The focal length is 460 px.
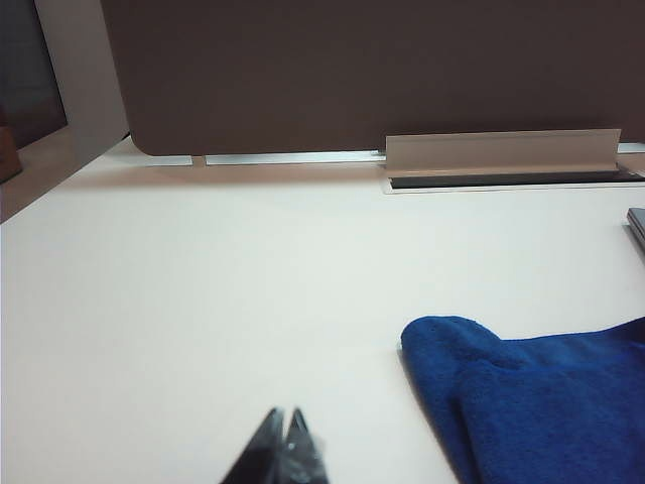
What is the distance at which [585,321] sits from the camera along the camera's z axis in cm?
38.2

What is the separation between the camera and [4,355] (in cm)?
36.2

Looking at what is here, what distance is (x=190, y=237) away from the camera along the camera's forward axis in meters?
0.543

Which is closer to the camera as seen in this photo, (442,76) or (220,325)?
(220,325)

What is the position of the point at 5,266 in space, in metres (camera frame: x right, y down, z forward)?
(-0.349, 0.025, 0.493)

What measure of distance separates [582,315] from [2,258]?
58.9cm

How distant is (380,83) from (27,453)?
0.634m

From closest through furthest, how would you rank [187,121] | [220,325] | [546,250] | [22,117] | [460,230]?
[220,325], [546,250], [460,230], [187,121], [22,117]

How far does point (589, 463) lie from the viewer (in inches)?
9.83

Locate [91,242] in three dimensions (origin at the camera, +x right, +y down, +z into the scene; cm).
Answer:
(-28.1, -0.1, 53.8)

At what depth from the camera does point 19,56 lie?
3.478 metres

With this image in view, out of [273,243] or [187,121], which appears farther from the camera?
[187,121]

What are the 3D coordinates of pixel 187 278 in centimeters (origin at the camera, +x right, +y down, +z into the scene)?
(-14.4, 3.6, 45.9)

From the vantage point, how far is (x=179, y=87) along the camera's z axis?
72.5 centimetres

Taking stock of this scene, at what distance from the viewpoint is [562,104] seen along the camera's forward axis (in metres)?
0.729

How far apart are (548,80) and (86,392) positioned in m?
0.731

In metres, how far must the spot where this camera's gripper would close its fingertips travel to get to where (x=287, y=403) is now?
0.228

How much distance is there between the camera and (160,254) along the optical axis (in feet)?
1.666

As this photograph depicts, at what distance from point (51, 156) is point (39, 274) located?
136.17 inches

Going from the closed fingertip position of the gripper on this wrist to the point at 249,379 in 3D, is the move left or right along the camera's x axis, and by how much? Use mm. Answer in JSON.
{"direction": "left", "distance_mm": 50}

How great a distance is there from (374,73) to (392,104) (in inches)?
2.24

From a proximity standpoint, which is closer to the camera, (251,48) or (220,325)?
(220,325)

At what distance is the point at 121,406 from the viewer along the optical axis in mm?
312

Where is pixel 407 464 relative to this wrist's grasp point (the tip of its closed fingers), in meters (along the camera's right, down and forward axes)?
(0.054, 0.091, 0.173)

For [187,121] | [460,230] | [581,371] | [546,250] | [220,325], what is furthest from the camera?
[187,121]

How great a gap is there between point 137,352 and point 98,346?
3.6cm

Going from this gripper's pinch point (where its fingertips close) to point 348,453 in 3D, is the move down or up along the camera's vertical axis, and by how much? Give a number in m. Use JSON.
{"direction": "down", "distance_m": 0.088}
